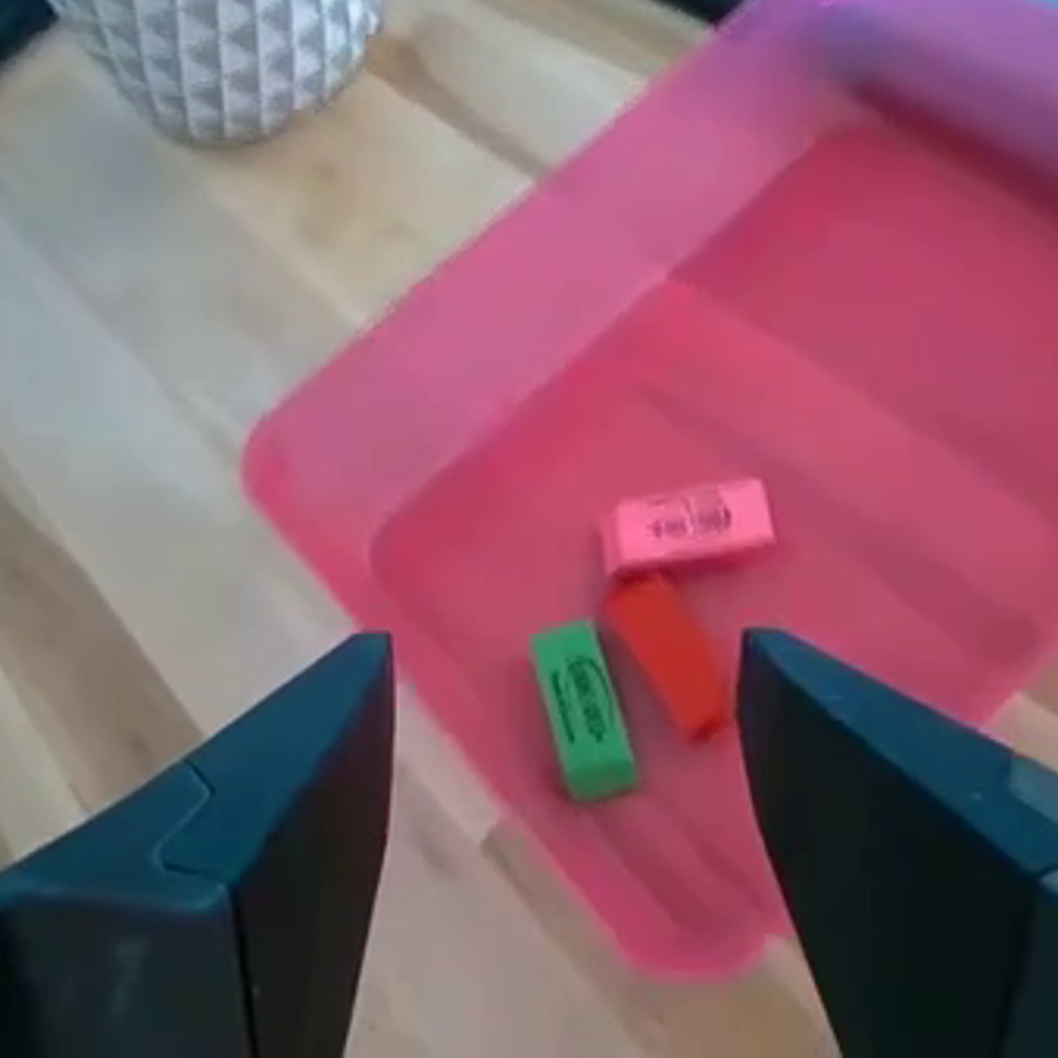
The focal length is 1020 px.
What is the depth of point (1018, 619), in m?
0.276
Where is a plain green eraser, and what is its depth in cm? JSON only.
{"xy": [578, 697], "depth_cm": 29.0}
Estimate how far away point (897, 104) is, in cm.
35.1
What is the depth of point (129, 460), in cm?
38.8
